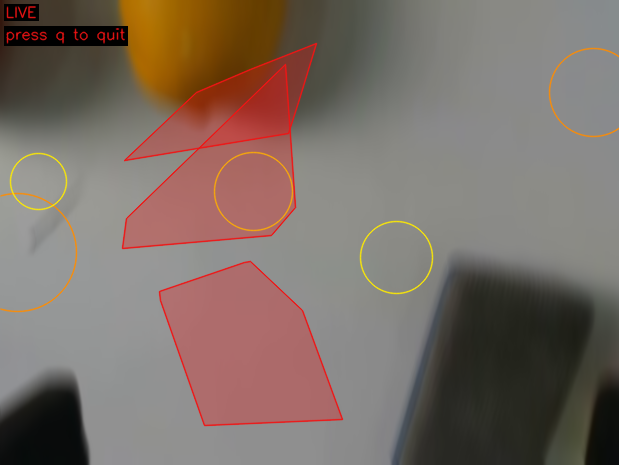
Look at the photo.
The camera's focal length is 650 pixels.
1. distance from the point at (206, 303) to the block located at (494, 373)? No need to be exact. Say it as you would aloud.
Twelve centimetres.
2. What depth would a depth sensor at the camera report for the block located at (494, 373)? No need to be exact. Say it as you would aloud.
Twenty-seven centimetres.
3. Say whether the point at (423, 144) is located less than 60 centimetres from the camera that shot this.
Yes.
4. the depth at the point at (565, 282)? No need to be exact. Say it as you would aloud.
Twenty-eight centimetres.
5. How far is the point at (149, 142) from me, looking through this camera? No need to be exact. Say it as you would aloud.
Twenty-eight centimetres.
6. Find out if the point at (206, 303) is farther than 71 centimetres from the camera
No.
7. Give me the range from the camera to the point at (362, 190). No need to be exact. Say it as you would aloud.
Twenty-eight centimetres.
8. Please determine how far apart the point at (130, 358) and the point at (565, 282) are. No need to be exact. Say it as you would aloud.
Nineteen centimetres.
